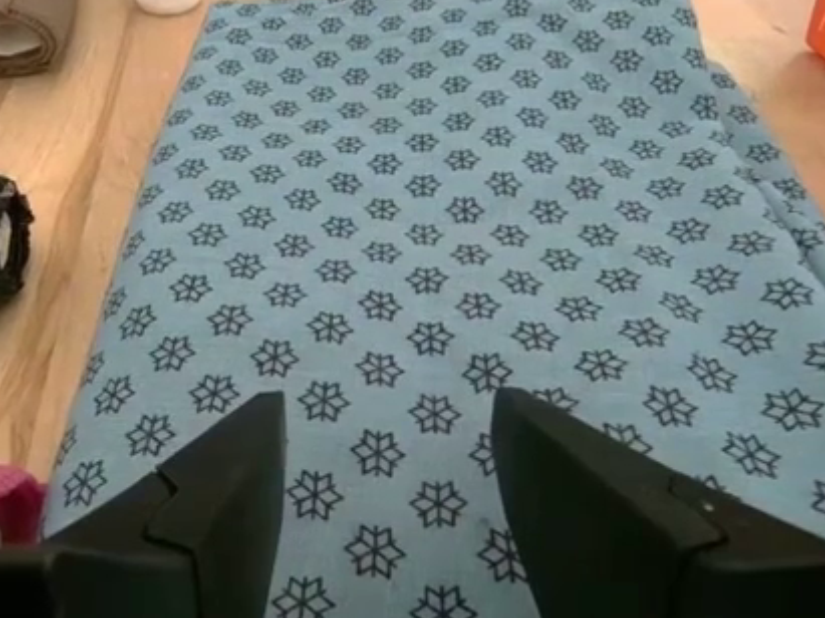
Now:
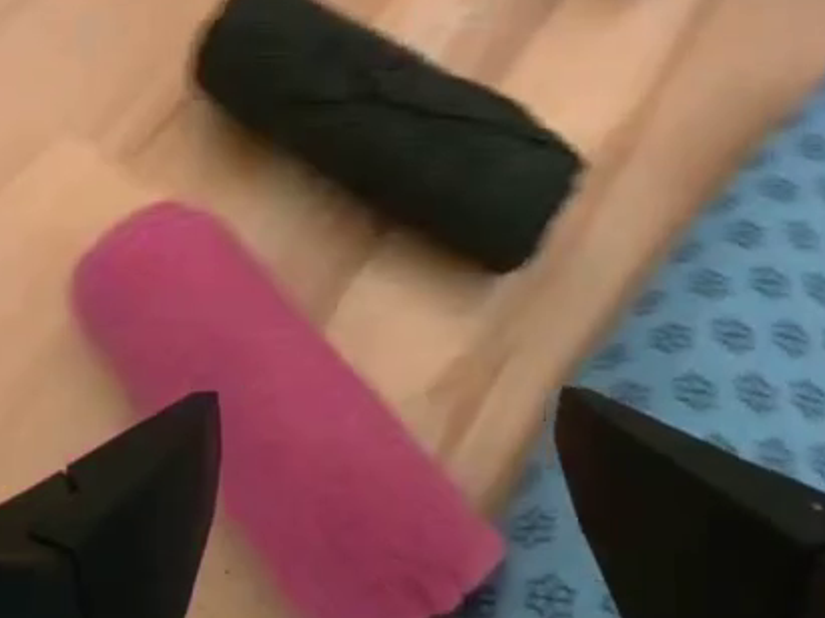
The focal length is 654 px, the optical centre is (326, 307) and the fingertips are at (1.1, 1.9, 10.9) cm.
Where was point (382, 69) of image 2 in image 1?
out of view
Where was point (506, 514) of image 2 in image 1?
[57, 482]
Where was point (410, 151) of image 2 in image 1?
out of view
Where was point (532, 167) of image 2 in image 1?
out of view
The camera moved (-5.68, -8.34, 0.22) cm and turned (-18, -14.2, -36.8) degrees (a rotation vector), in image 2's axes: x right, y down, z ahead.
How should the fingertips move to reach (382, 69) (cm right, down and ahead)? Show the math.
In image 1: out of view, so can't triangulate
Depth: about 15.2 cm
Right of the camera = (x - centre x) * depth / focal length = (382 - 326) * 15.2 / 654 = 1.3 cm
Down from the camera = (y - centre y) * depth / focal length = (69 - 307) * 15.2 / 654 = -5.5 cm
From the fingertips = (right, down, depth) - fingertips = (1.3, -5.5, 15.2) - (1.1, 1.9, 10.9) = (0.2, -7.4, 4.3) cm
Would closing now pinch that exact spot? no
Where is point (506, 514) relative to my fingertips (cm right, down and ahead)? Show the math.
In image 1: (57, 482)
Lens distortion: small
Corrected for the turn = (57, 482) rotated by (18, 14.2, 36.8) degrees = (239, 148)
Parallax in y = 148 - 514 = -366 px
Pixels from centre = 148 - 307 = -159 px
Depth = (focal length * move down - pixels from centre * move ahead) / parallax = (654 * (-8.34) - (-159) * 0.22) / (-366) = (-5454.36 - (-34.98)) / (-366) = -5419.38 / (-366) = 14.8 cm
Right of the camera = (x - centre x) * depth / focal length = (506 - 326) * 14.8 / 654 = 4.1 cm
Down from the camera = (y - centre y) * depth / focal length = (514 - 307) * 14.8 / 654 = 4.7 cm
From the fingertips = (right, down, depth) - fingertips = (4.1, 4.7, 14.8) - (1.1, 1.9, 10.9) = (3.0, 2.8, 3.9) cm
Would closing now pinch that exact spot? no
